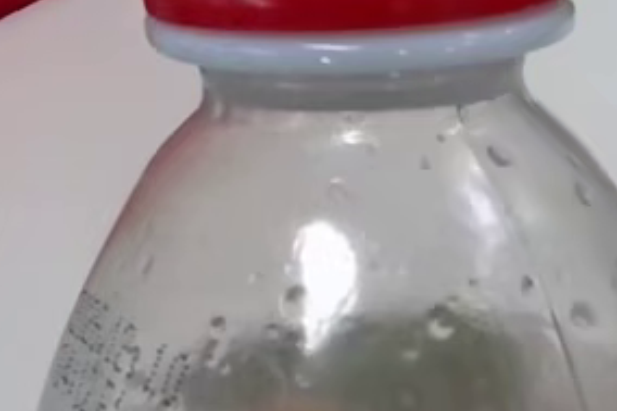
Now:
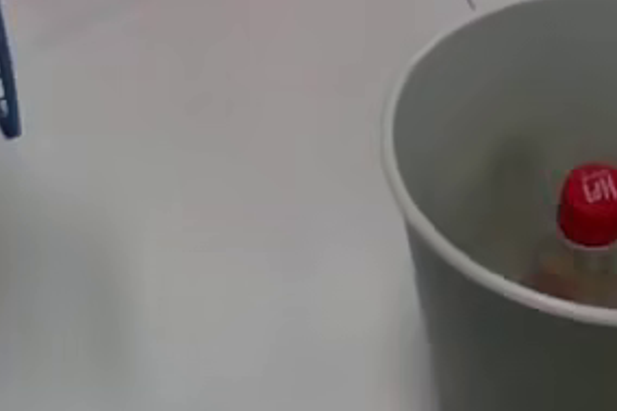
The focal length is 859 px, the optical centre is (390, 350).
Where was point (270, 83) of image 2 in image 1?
[45, 280]
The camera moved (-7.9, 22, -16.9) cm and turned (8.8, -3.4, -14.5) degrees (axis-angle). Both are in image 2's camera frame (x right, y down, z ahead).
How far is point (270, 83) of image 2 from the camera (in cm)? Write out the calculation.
Match in image 1: (45, 280)
Lens distortion: small
With the camera's turn undone = (45, 280) rotated by (-8.8, 3.4, 14.5) degrees = (116, 335)
Parallax in y = 335 - 83 = 252 px
Pixels from centre = 335 - 350 = -15 px
Depth = (focal length * move down - pixels from centre * move ahead) / parallax = (859 * 22 - (-15) * (-16.9)) / 252 = (18898 - 253.5) / 252 = 18644.5 / 252 = 74.0 cm
